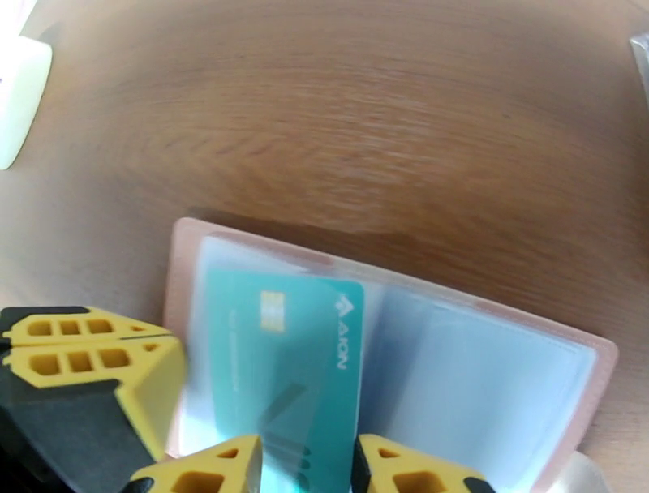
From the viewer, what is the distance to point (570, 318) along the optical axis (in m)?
0.083

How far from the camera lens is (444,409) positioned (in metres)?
0.094

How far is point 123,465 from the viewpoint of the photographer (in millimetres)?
76

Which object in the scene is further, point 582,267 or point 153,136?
point 153,136

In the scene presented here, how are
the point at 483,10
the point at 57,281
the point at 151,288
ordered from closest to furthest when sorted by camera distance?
the point at 483,10, the point at 151,288, the point at 57,281

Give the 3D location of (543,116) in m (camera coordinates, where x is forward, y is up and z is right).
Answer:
(0.080, 0.048, 0.070)

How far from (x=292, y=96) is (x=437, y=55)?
0.051 meters

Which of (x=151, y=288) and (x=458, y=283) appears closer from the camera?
(x=458, y=283)

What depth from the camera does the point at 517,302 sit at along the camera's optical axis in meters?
0.088

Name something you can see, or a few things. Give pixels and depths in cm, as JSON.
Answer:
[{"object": "teal card", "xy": [276, 356], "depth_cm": 9.8}]

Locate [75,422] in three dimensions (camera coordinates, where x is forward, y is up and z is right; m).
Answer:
(0.062, -0.039, -0.062)

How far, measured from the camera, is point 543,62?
0.253 feet

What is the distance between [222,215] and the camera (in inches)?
4.47

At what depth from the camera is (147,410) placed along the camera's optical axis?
0.081 meters

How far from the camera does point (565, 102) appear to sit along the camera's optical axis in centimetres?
7.7

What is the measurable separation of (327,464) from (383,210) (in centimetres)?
7.7

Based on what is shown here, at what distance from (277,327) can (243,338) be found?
1.3cm

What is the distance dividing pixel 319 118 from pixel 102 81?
0.130 meters
